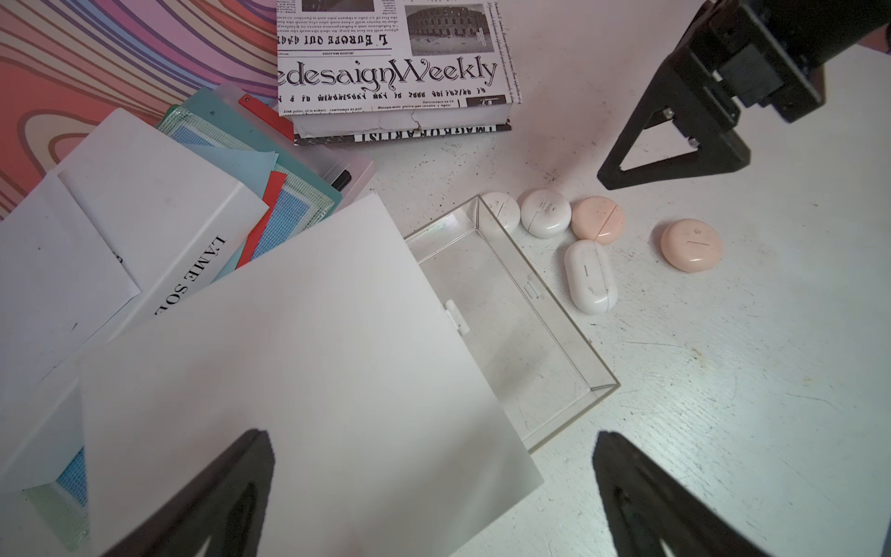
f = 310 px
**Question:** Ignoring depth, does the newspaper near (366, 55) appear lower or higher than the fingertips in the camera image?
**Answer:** Higher.

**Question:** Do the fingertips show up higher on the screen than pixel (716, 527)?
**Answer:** Yes.

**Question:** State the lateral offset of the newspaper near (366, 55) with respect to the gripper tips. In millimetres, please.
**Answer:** Left 85 millimetres.

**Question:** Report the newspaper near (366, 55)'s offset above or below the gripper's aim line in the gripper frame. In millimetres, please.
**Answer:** Up 132 millimetres.

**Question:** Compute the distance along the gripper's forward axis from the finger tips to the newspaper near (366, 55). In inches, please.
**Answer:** 13.1 inches.

